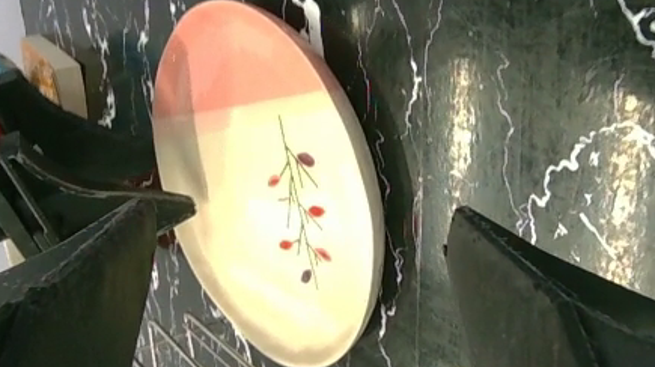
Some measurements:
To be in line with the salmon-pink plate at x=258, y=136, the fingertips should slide 1 inch to the left.
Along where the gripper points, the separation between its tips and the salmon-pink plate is 5 inches.
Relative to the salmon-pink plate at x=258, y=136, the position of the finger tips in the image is lower.
